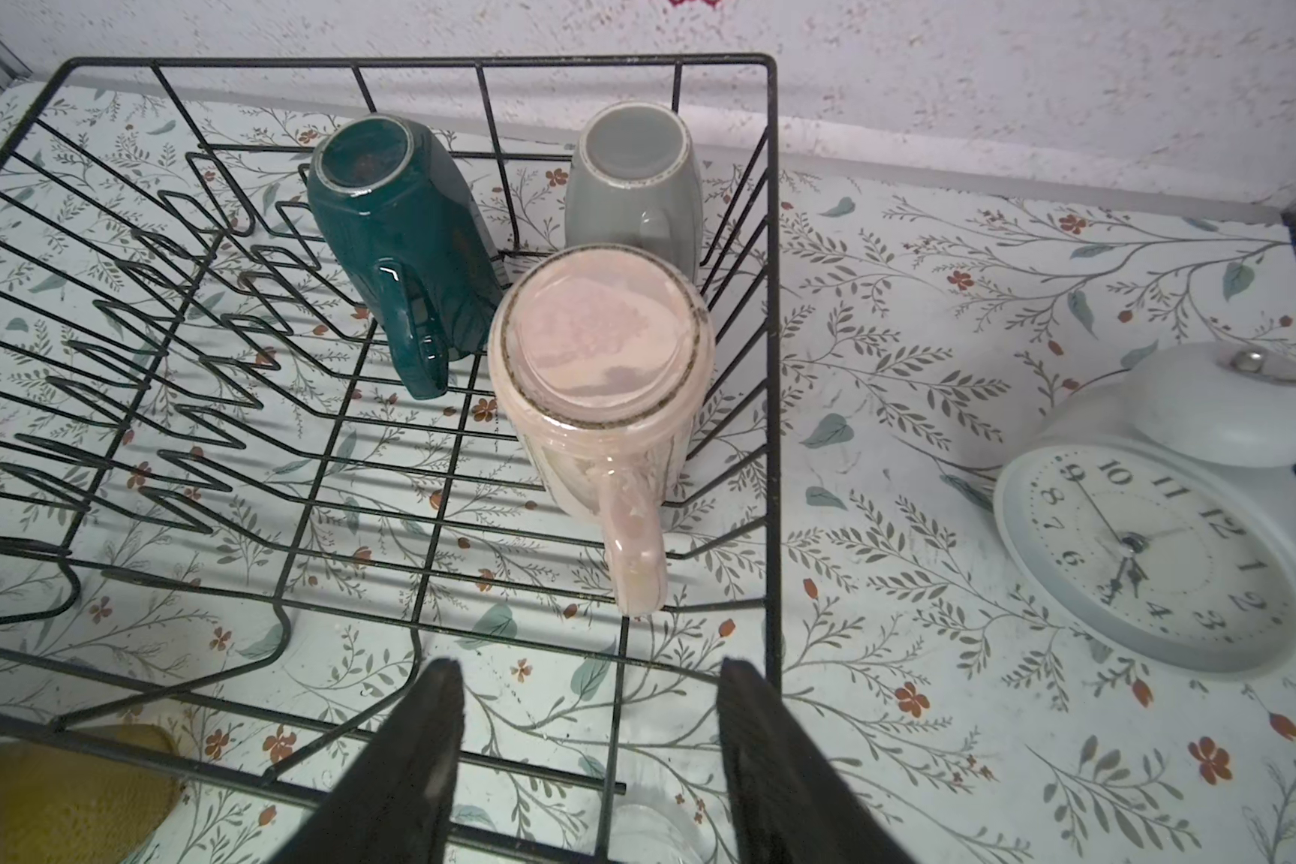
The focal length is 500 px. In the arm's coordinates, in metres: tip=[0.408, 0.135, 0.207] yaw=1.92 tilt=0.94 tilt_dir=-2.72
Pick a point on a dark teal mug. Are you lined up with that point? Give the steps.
Dark teal mug: pixel (398, 227)
Going straight down, the gripper lands at: (628, 684)
Error right in the image ≈ -0.099 m
Error up in the image ≈ 0.179 m
Image right, in the arm's axes = (cos(yaw), sin(yaw)) = (cos(1.92), sin(1.92)) = (-0.342, 0.940)
Image up, in the arm's axes = (-sin(yaw), cos(yaw)) = (-0.940, -0.342)
Move = error right × image right + error up × image up = -0.099 × (-0.342, 0.940) + 0.179 × (-0.940, -0.342) = (-0.134, -0.154) m
Goal = tip + move = (0.408, 0.135) + (-0.134, -0.154) = (0.274, -0.019) m
Distance to move = √((-0.134)² + (-0.154)²) = 0.204 m
Lined up (within 0.02 m)? 0.204 ≥ 0.02, so no
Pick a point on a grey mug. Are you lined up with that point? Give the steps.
Grey mug: pixel (634, 175)
Going straight down, the gripper lands at: (628, 684)
Error right in the image ≈ 0.013 m
Error up in the image ≈ 0.196 m
Image right, in the arm's axes = (cos(yaw), sin(yaw)) = (cos(1.92), sin(1.92)) = (-0.342, 0.940)
Image up, in the arm's axes = (-sin(yaw), cos(yaw)) = (-0.940, -0.342)
Move = error right × image right + error up × image up = 0.013 × (-0.342, 0.940) + 0.196 × (-0.940, -0.342) = (-0.189, -0.055) m
Goal = tip + move = (0.408, 0.135) + (-0.189, -0.055) = (0.219, 0.080) m
Distance to move = √((-0.189)² + (-0.055)²) = 0.197 m
Lined up (within 0.02 m)? 0.197 ≥ 0.02, so no
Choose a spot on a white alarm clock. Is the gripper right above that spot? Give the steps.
White alarm clock: pixel (1154, 541)
Going straight down, the gripper lands at: (628, 684)
Error right in the image ≈ 0.221 m
Error up in the image ≈ 0.052 m
Image right, in the arm's axes = (cos(yaw), sin(yaw)) = (cos(1.92), sin(1.92)) = (-0.342, 0.940)
Image up, in the arm's axes = (-sin(yaw), cos(yaw)) = (-0.940, -0.342)
Move = error right × image right + error up × image up = 0.221 × (-0.342, 0.940) + 0.052 × (-0.940, -0.342) = (-0.124, 0.190) m
Goal = tip + move = (0.408, 0.135) + (-0.124, 0.190) = (0.284, 0.325) m
Distance to move = √((-0.124)² + 0.190²) = 0.227 m
Lined up (within 0.02 m)? 0.227 ≥ 0.02, so no
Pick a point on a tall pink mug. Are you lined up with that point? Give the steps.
Tall pink mug: pixel (602, 353)
Going straight down, the gripper lands at: (628, 684)
Error right in the image ≈ -0.001 m
Error up in the image ≈ 0.099 m
Image right, in the arm's axes = (cos(yaw), sin(yaw)) = (cos(1.92), sin(1.92)) = (-0.342, 0.940)
Image up, in the arm's axes = (-sin(yaw), cos(yaw)) = (-0.940, -0.342)
Move = error right × image right + error up × image up = -0.001 × (-0.342, 0.940) + 0.099 × (-0.940, -0.342) = (-0.093, -0.035) m
Goal = tip + move = (0.408, 0.135) + (-0.093, -0.035) = (0.315, 0.100) m
Distance to move = √((-0.093)² + (-0.035)²) = 0.099 m
Lined up (within 0.02 m)? 0.099 ≥ 0.02, so no
